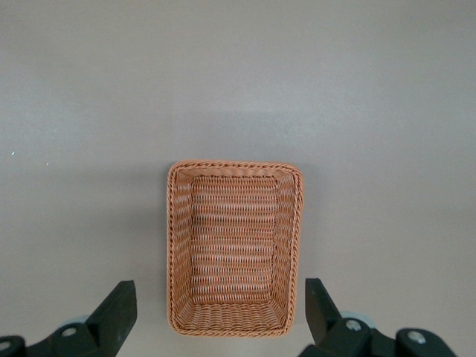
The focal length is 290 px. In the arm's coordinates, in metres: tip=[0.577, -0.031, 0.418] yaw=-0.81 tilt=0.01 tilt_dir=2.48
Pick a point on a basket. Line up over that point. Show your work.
Basket: at (233, 211)
Going straight down, the gripper lands at: (234, 185)
Gap right in the image ≈ -0.002 m
Gap up in the image ≈ -0.053 m
Image right, in the arm's axes = (cos(yaw), sin(yaw)) = (cos(-0.81), sin(-0.81)) = (0.689, -0.724)
Image up, in the arm's axes = (-sin(yaw), cos(yaw)) = (0.724, 0.689)
Move = gap right · image right + gap up · image up = -0.002 · (0.689, -0.724) + (-0.053) · (0.724, 0.689) = (-0.040, -0.035) m
Target = tip + move = (0.577, -0.031) + (-0.040, -0.035) = (0.537, -0.066) m
Distance to move = √((-0.040)² + (-0.035)²) = 0.053 m
Lined up before the move (within 0.02 m)? 0.053 ≥ 0.02, so no
